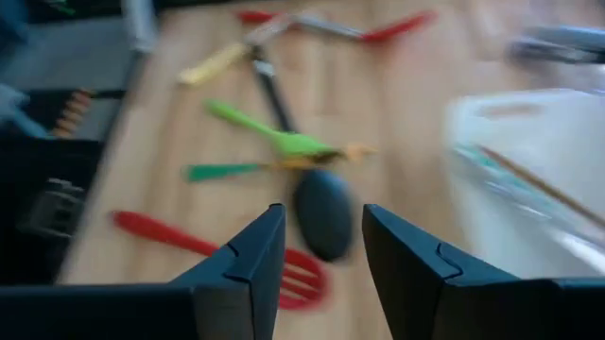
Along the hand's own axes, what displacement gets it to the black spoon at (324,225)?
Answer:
0.5 inches right, 4.4 inches down and 7.2 inches forward
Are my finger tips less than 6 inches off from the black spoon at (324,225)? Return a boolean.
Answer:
False
